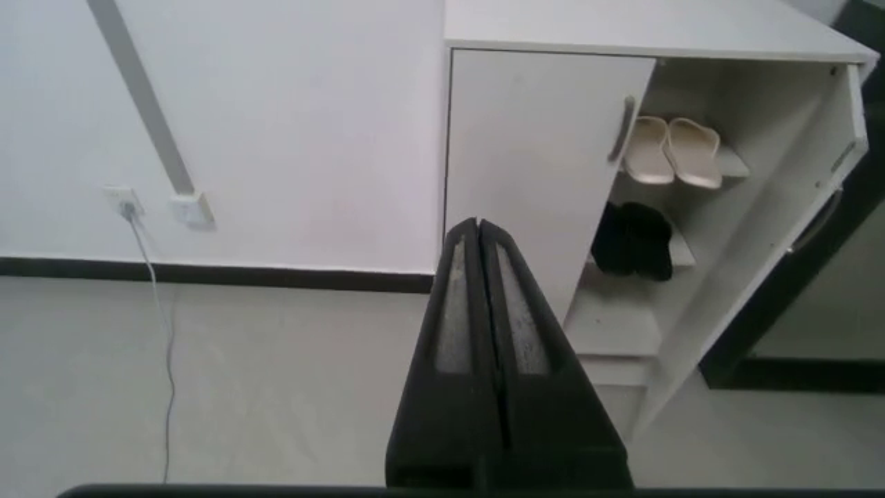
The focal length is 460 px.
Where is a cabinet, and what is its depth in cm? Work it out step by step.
Position in the image: (538, 152)
Edge pixels: (445, 215), (810, 218)
Apparent span = sqrt((810 - 445)^2 + (218 - 215)^2) = 365 px
Real span: about 47.9 cm
Depth = focal length * real span / apparent span = 460 * 47.9 / 365 = 60.4 cm
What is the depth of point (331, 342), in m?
1.077
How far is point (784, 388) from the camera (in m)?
1.041
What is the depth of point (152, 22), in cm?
73.7
